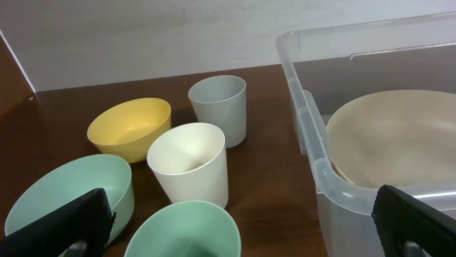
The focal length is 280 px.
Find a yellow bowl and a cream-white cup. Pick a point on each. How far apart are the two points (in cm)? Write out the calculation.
Yellow bowl: pixel (124, 130), depth ≈ 44.5 cm
Cream-white cup: pixel (187, 153), depth ≈ 30.9 cm
Offset across the image ≈ 13.1 cm
Depth offset = 44.5 - 30.9 = 13.6 cm
Distance = √(offset across the image² + depth offset²) = √(13.1² + 13.6²) = 18.9 cm
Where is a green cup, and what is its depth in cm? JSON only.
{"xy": [190, 230], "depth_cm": 21.5}
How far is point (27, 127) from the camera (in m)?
0.515
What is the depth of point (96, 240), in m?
0.086
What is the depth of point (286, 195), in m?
0.304
